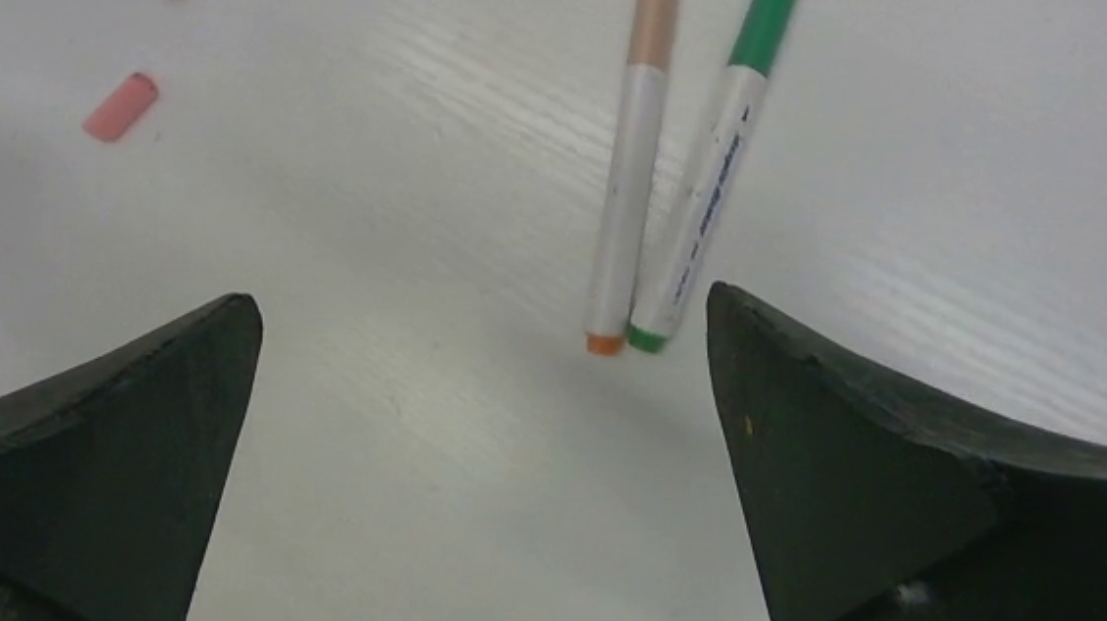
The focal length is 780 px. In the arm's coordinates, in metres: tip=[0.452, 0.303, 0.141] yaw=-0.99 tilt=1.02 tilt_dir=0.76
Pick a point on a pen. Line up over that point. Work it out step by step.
Pen: at (671, 277)
Going straight down, the gripper lands at: (585, 301)
Error right in the image ≈ 0.027 m
Error up in the image ≈ 0.007 m
Image right, in the arm's axes = (cos(yaw), sin(yaw)) = (cos(-0.99), sin(-0.99)) = (0.549, -0.836)
Image up, in the arm's axes = (-sin(yaw), cos(yaw)) = (0.836, 0.549)
Move = error right × image right + error up × image up = 0.027 × (0.549, -0.836) + 0.007 × (0.836, 0.549) = (0.021, -0.019) m
Goal = tip + move = (0.452, 0.303) + (0.021, -0.019) = (0.473, 0.284) m
Length of the move = √(0.021² + (-0.019)²) = 0.028 m
Lined up before moving (within 0.02 m)? 0.028 ≥ 0.02, so no
